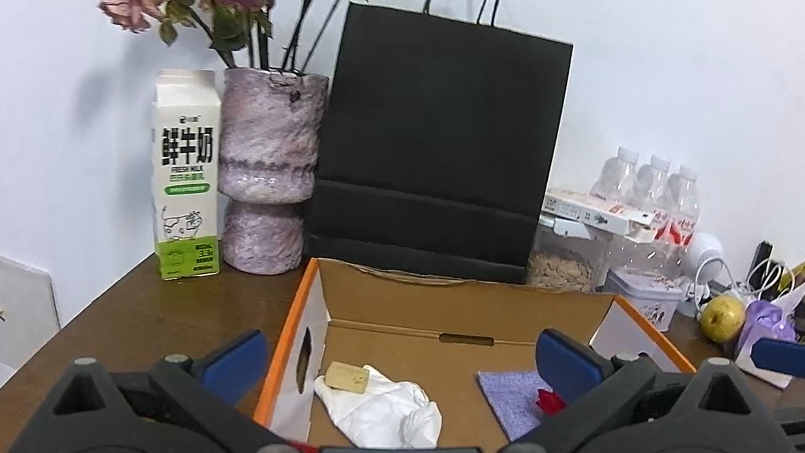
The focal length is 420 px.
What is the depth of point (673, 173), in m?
0.563
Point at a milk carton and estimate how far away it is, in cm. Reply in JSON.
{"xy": [186, 108], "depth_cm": 38.5}
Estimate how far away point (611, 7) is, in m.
0.491
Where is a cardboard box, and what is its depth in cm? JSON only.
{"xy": [431, 332], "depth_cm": 42.0}
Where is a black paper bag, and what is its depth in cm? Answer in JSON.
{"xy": [440, 131], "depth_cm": 44.3}
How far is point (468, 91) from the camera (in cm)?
43.0
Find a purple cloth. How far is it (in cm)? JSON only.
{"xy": [512, 393], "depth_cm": 33.8}
